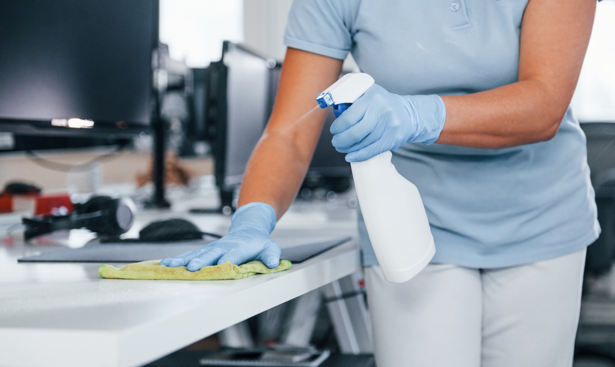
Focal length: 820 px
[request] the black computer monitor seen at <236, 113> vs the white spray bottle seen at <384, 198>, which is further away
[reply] the black computer monitor
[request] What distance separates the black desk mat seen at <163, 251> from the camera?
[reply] 127.0 cm
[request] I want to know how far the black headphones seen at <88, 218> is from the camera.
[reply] 151.2 cm
